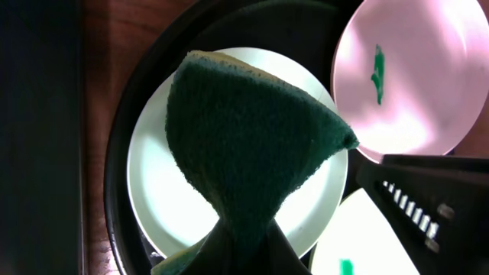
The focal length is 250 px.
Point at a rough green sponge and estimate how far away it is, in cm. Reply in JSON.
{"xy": [244, 137], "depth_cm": 7.6}
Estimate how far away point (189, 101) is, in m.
0.078
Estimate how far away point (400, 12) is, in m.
0.242
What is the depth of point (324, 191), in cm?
23.5
